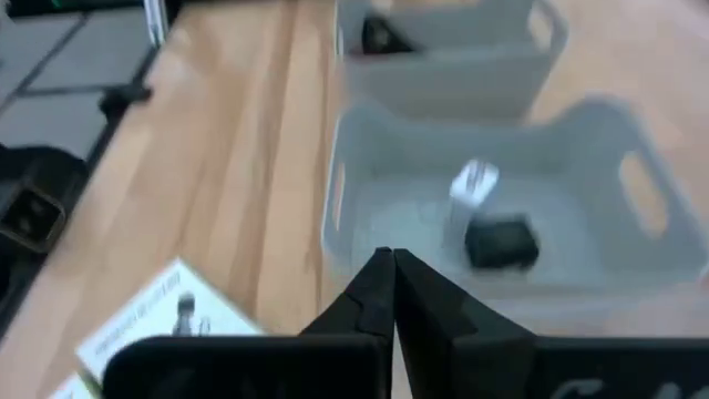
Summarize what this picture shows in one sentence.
A black gripper is over a wooden table holding two grey bins with small items inside, with a white printed card or booklet lying nearby.
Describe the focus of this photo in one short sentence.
The photo is blurry, with soft edges on most objects.
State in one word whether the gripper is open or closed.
Closed
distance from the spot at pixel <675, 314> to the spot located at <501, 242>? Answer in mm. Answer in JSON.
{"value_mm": 121}
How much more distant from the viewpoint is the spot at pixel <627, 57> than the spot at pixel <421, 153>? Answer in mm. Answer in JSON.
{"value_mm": 109}
